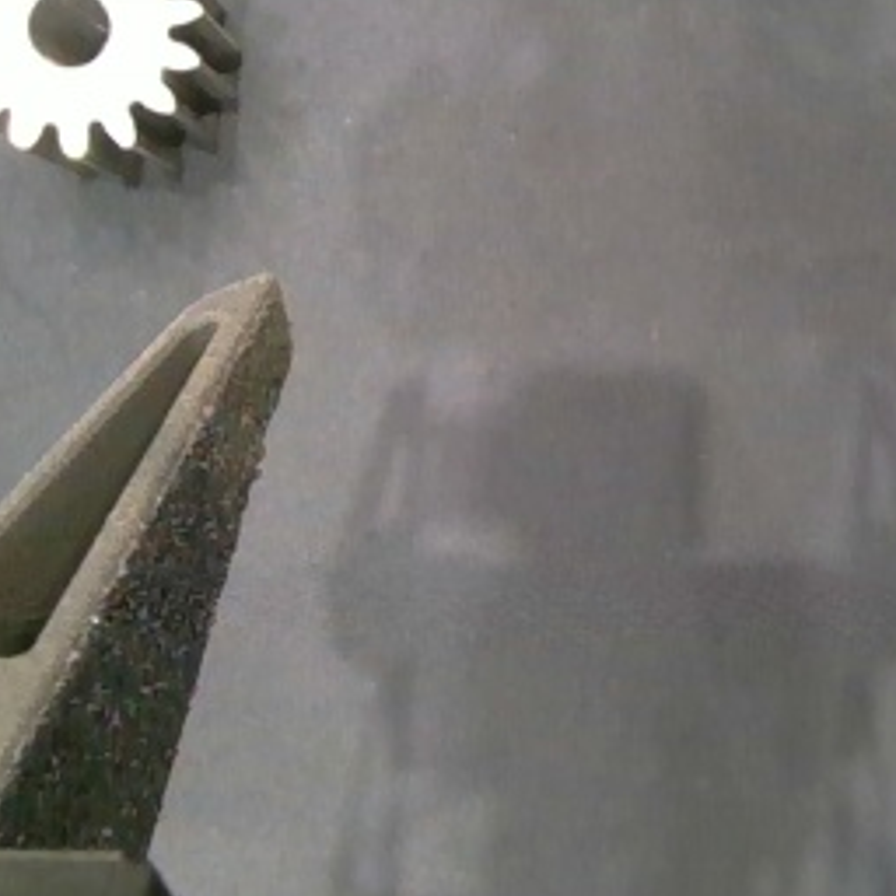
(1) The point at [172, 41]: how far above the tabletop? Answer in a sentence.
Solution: The point at [172, 41] is 2.7 cm above the tabletop.
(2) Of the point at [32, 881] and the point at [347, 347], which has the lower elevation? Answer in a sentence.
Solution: The one that's lower is the point at [347, 347].
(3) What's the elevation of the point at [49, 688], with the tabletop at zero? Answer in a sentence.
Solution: Relative to the tabletop, the height of the point at [49, 688] is 17.9 cm.
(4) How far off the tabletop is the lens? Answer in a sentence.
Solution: The camera is 25.5 cm above the tabletop.
